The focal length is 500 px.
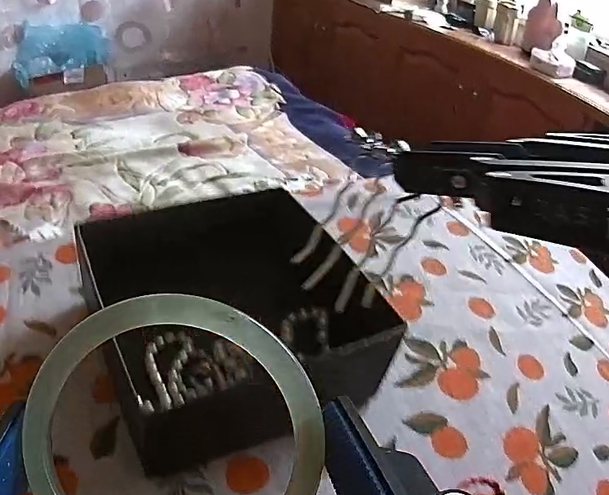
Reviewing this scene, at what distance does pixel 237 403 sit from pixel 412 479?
0.120 meters

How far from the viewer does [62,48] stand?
5.488 ft

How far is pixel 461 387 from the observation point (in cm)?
27.9

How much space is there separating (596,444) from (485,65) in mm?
1354

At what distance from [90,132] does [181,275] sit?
3.178 feet

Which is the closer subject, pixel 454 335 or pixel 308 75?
pixel 454 335

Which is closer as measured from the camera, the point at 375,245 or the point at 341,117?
the point at 375,245

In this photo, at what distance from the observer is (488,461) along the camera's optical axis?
240 millimetres

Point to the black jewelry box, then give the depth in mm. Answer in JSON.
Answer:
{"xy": [216, 441], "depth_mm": 203}

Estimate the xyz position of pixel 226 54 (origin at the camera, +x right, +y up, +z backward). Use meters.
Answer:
(-0.316, 0.868, -2.115)

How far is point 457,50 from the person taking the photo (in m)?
1.448

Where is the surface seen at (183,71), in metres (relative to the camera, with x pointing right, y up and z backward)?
(-0.497, 0.772, -2.042)

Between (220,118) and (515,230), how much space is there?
1.168 meters

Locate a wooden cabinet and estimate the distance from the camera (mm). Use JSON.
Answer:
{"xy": [452, 81], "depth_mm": 1500}

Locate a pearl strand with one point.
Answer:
(175, 376)

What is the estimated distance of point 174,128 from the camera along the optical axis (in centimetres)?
116.2

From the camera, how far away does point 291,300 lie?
0.297 metres

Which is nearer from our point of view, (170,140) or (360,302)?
(360,302)

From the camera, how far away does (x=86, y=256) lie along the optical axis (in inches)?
9.80

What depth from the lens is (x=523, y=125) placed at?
1.332 meters
